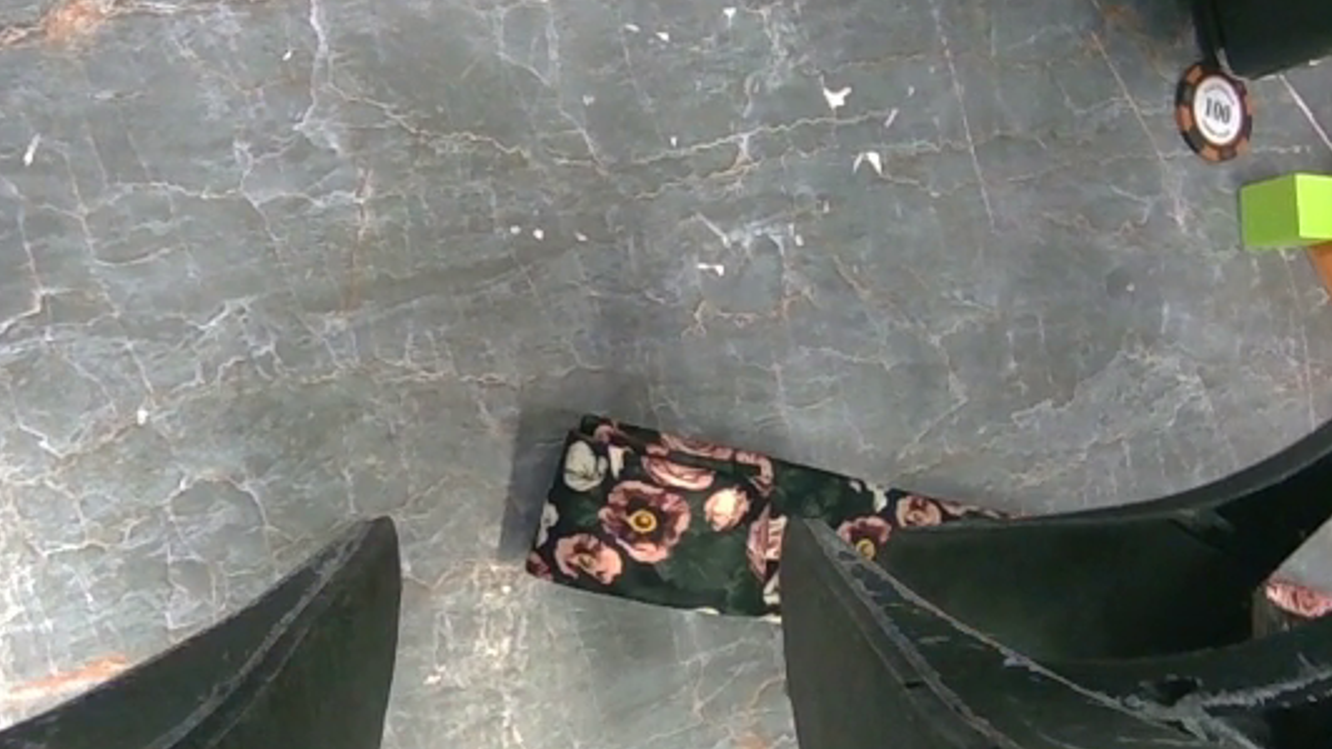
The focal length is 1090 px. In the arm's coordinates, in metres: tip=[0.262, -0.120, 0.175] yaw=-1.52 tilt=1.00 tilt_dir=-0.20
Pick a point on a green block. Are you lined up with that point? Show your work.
Green block: pixel (1290, 206)
Spot straight below the gripper: (377, 517)
Gap right in the picture ≈ 0.344 m
Gap up in the picture ≈ 0.114 m
Picture right, in the arm's axes = (cos(yaw), sin(yaw)) = (cos(-1.52), sin(-1.52)) = (0.051, -0.999)
Picture up, in the arm's axes = (-sin(yaw), cos(yaw)) = (0.999, 0.051)
Move = gap right × picture right + gap up × picture up = 0.344 × (0.051, -0.999) + 0.114 × (0.999, 0.051) = (0.131, -0.338) m
New position = tip + move = (0.262, -0.120) + (0.131, -0.338) = (0.393, -0.458) m
Distance to move = √(0.131² + (-0.338)²) = 0.362 m
Lined up (within 0.02 m)? 0.362 ≥ 0.02, so no
